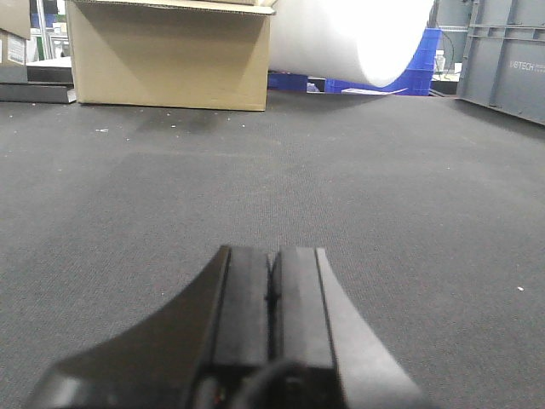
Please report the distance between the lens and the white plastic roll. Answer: Approximately 106.8 cm.
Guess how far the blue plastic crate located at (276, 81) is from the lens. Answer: Close to 132.5 cm.
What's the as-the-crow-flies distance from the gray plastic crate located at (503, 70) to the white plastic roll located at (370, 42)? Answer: About 35.5 cm apart.
